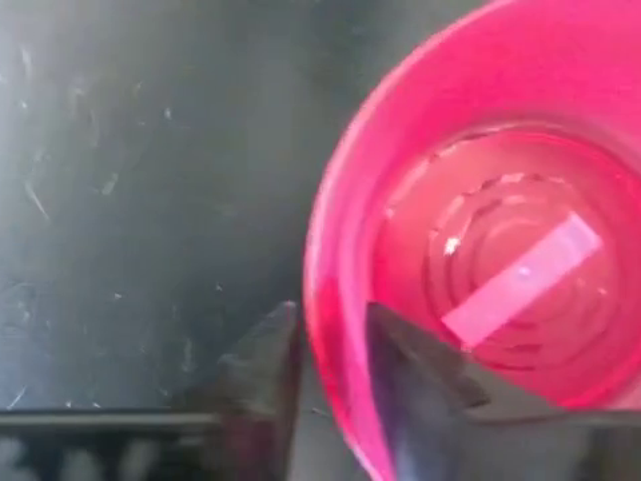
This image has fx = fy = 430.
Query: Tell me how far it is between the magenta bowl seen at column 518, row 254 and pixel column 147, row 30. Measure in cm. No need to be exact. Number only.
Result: 13
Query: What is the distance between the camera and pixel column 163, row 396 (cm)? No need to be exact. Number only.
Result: 13
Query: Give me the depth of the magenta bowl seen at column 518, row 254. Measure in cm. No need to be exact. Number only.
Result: 13
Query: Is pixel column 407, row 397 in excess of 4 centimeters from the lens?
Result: yes
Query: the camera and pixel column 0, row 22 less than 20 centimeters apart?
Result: yes
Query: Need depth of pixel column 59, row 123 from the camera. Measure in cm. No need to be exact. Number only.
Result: 13
